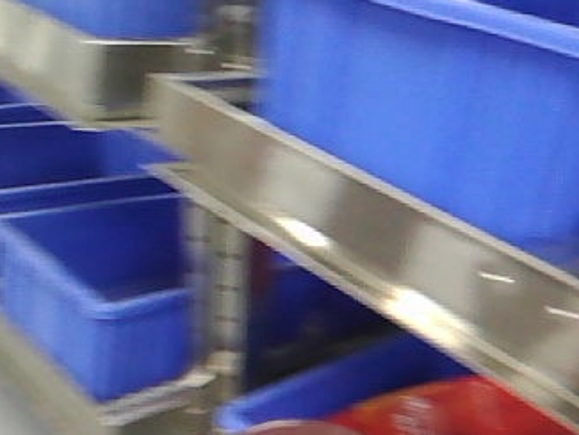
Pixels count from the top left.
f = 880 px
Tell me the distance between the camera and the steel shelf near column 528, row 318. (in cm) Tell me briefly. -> Depth: 62 centimeters.
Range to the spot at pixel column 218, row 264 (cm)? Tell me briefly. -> It's about 113 centimeters away.
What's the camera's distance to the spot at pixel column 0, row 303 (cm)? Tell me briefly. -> Approximately 143 centimeters.
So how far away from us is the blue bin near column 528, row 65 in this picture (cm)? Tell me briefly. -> It's about 64 centimeters away.
